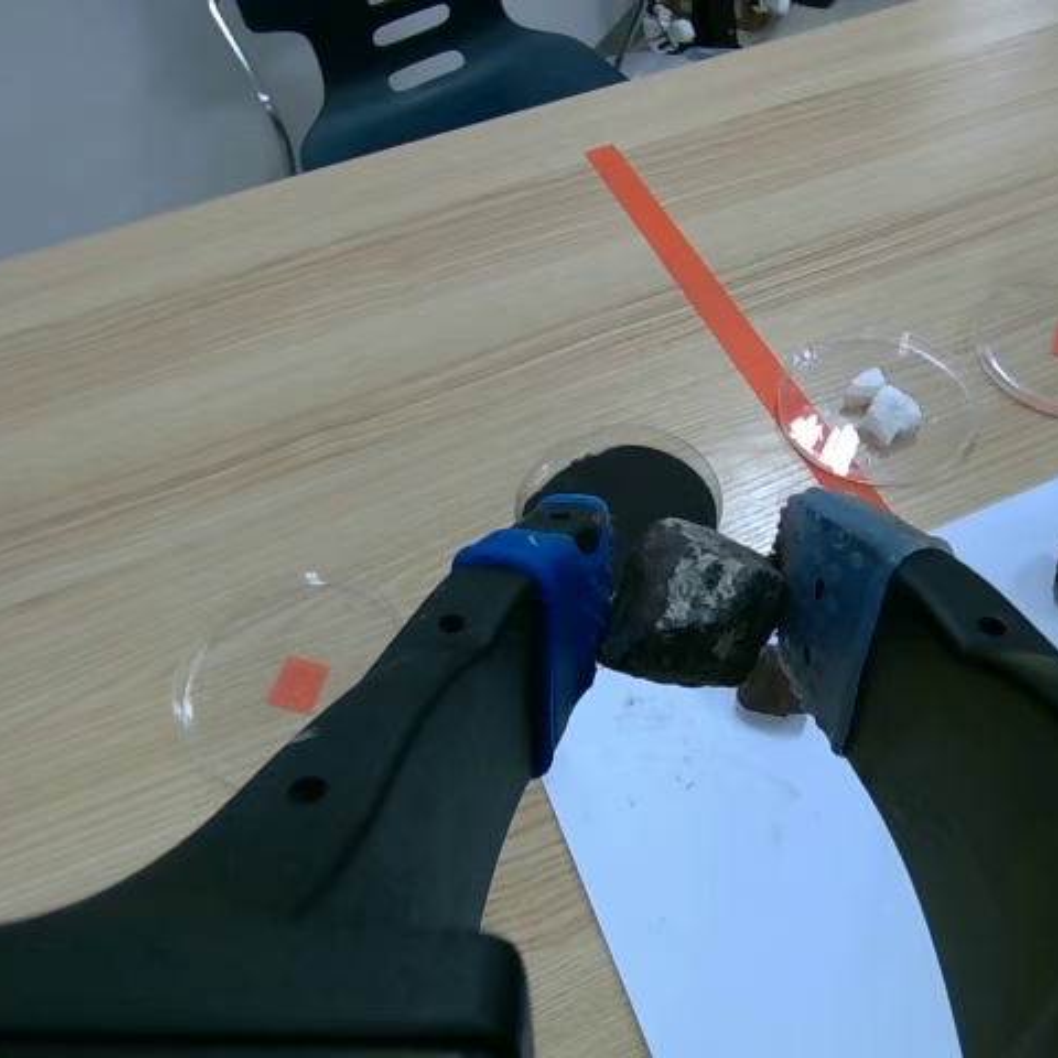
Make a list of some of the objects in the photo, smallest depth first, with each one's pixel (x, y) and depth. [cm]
blue plastic object: [574, 585], 12.0 cm
clear petri dish: [283, 653], 34.2 cm
black powder: [640, 486], 37.6 cm
clear petri dish: [644, 474], 38.0 cm
white stone: [891, 415], 38.0 cm
white stone: [862, 389], 39.1 cm
clear petri dish: [812, 413], 39.9 cm
dark blue chair: [508, 67], 112.2 cm

